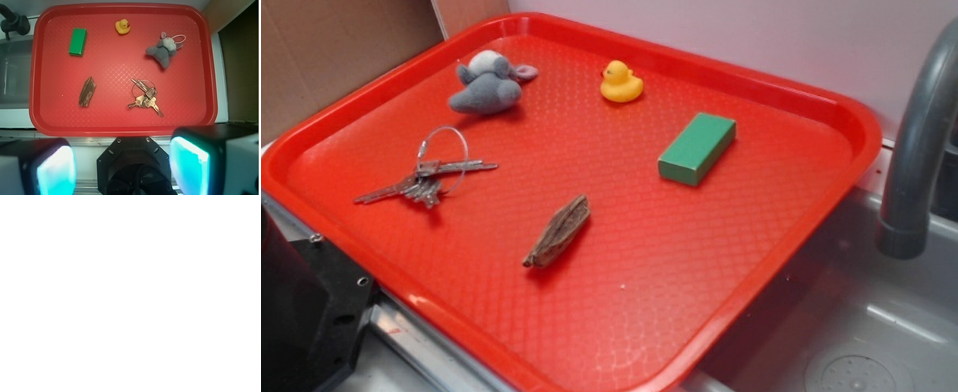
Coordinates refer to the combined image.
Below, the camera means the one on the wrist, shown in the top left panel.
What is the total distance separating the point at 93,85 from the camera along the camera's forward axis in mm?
297

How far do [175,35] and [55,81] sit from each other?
303 millimetres

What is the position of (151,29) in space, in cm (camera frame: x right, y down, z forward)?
(6.7, -16.5, 31.2)

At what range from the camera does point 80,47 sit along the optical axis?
0.981ft

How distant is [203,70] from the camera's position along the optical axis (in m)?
0.31

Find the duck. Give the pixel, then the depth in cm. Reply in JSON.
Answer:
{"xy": [122, 27], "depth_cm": 30.3}

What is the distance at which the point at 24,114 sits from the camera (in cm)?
30.2

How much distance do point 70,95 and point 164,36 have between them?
0.25m

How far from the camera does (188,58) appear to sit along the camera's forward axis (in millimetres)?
308

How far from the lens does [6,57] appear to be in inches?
12.35

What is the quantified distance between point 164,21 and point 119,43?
0.12 meters

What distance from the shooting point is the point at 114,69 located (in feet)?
1.00

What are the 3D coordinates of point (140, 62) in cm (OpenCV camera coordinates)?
(3.8, -8.5, 30.6)

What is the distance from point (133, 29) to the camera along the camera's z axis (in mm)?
313
